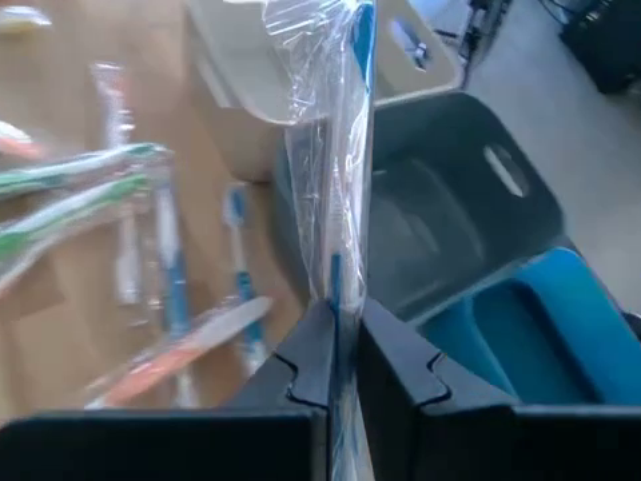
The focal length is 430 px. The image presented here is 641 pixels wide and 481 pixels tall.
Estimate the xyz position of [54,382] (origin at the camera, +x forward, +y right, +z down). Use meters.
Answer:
(0.231, -0.147, 0.078)

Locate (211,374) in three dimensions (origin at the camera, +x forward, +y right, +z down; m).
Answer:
(0.261, -0.066, 0.082)

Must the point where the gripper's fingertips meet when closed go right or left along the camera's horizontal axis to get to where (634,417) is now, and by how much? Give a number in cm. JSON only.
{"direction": "right", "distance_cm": 1.8}

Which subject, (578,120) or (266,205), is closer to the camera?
(266,205)

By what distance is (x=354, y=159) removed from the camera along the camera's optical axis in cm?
10.3

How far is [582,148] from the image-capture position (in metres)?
2.112

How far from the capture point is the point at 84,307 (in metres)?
0.253

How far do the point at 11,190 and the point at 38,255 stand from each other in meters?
0.044

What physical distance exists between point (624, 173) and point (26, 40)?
250.5 centimetres

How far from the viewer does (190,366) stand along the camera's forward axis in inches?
10.13

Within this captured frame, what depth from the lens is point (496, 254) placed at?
0.370m

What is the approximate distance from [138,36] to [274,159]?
0.179 metres

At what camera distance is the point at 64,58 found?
12.68 inches

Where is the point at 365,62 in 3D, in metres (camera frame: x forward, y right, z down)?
(0.105, 0.011, -0.043)

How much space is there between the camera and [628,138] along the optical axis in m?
2.302

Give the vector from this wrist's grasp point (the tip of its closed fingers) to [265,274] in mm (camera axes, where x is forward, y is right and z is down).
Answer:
(193, -46, 5)

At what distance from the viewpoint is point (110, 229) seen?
274mm

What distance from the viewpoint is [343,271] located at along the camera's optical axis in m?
0.097

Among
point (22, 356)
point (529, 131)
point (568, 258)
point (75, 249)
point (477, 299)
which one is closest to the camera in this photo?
point (22, 356)

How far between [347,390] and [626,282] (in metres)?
2.110

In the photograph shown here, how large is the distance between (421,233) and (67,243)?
0.867 feet

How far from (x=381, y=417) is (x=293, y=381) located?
0.020 metres

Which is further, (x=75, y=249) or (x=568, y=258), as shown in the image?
(x=568, y=258)

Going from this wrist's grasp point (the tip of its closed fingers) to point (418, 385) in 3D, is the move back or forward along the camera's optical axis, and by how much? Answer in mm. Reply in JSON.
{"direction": "back", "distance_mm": 46}

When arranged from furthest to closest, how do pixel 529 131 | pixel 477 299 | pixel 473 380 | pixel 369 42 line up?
pixel 529 131 → pixel 477 299 → pixel 369 42 → pixel 473 380

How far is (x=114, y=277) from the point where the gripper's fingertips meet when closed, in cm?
20.7
